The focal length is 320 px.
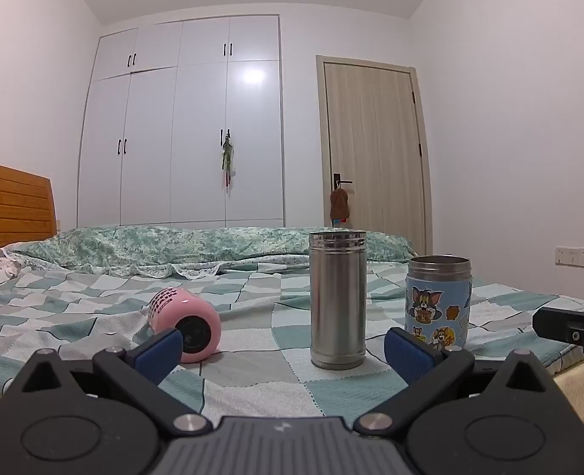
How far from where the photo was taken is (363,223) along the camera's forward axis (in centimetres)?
243.3

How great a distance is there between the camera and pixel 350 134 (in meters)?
2.43

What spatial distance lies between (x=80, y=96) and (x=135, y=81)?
1.706 feet

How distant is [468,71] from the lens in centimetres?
181.3

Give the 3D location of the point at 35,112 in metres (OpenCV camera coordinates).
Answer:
(-1.746, -0.887, 1.526)

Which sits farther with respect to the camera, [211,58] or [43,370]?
[211,58]

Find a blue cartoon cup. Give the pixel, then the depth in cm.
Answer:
(438, 301), 31.6 cm

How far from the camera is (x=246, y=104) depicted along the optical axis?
2.34 metres

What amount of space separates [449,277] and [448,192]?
2286 mm

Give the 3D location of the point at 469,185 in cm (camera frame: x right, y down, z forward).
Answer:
(127.8, -38.6, 202.5)

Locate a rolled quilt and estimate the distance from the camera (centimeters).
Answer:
(209, 245), 120.1 centimeters

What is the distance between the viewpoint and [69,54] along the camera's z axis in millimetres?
1801

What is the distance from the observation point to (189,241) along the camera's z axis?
1.24 metres

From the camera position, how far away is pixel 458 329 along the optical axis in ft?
1.03

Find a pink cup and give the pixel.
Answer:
(185, 325)

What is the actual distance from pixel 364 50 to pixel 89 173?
259.4 centimetres

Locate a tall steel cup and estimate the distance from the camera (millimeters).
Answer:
(338, 300), 321 millimeters

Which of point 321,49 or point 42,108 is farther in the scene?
point 321,49

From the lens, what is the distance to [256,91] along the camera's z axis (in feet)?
7.71

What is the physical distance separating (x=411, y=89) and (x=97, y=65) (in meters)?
2.86

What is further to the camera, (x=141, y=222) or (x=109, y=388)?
(x=141, y=222)
